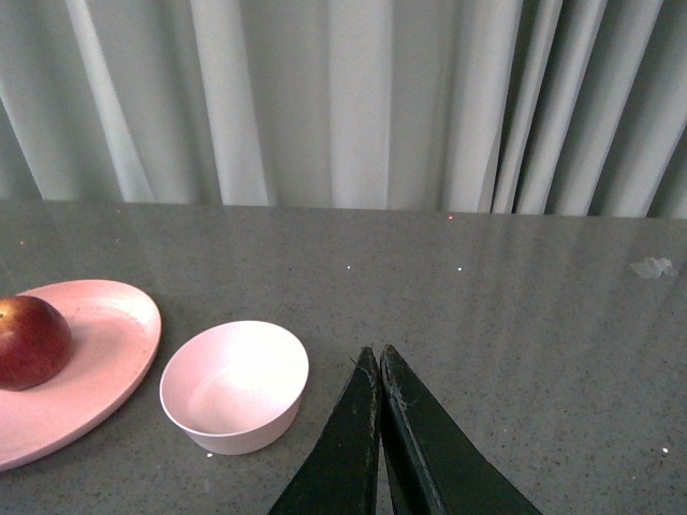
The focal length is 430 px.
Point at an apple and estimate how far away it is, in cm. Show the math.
Pixel: (34, 329)
Edge pixels: (35, 297), (35, 384)
Apparent span = 384 - 297 = 87 px
Actual span ~ 8.2 cm
Distance = focal length * actual span / apparent span = 430 * 8.2 / 87 = 40.5 cm
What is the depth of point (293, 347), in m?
0.397
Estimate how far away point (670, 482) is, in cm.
32.2
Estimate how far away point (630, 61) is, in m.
0.549
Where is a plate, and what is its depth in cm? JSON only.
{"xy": [113, 319], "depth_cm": 48.5}
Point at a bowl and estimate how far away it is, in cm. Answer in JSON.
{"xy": [232, 385], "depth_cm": 40.2}
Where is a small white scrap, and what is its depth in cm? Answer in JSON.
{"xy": [652, 267], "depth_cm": 57.3}
